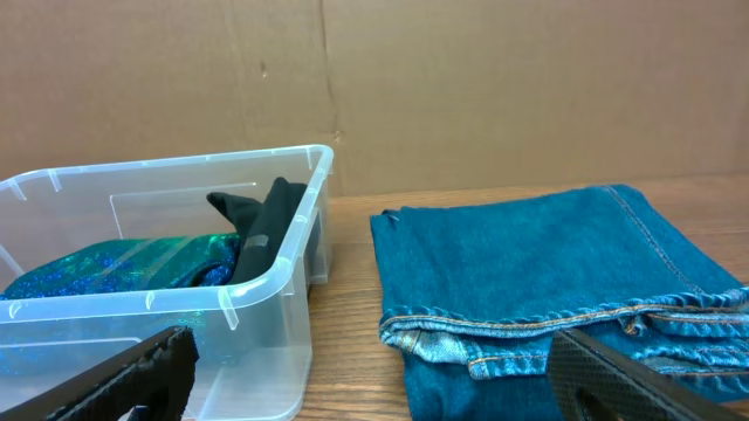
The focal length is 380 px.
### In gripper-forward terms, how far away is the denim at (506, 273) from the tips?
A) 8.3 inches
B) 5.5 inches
A

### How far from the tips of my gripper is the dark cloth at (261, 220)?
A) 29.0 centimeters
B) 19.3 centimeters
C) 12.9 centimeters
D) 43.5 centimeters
A

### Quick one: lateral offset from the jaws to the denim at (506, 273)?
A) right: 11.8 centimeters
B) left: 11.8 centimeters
A

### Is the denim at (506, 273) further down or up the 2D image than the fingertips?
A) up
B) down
A

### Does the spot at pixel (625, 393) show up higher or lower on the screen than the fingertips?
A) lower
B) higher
A

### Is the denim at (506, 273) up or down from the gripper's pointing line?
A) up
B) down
B

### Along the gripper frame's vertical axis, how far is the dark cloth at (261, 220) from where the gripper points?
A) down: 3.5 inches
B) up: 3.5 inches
A

